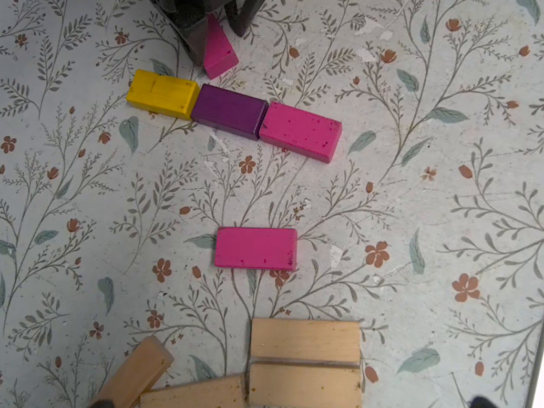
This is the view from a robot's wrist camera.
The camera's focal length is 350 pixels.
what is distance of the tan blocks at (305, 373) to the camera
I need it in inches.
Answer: 9.4
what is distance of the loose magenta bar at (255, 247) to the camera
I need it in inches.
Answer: 10.2
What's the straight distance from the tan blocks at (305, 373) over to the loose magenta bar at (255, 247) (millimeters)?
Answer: 88
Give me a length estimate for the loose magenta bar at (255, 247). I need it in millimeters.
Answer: 61
